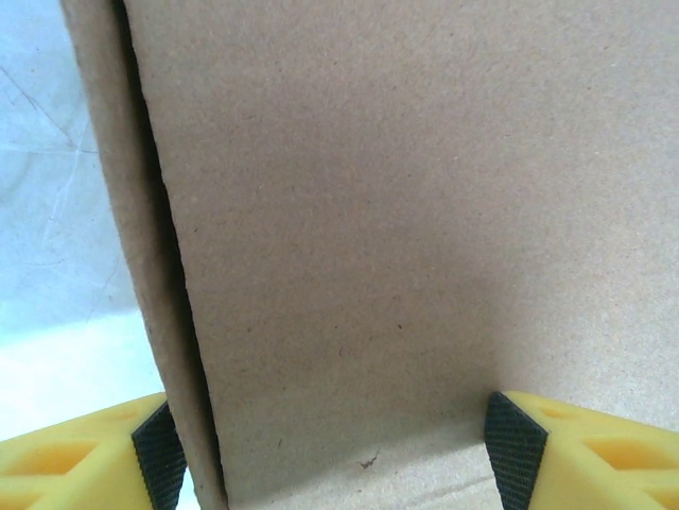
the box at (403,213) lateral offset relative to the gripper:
1.2 centimeters right
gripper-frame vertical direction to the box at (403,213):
up
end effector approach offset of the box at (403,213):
0.6 centimeters
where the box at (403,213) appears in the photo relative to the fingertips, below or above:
above
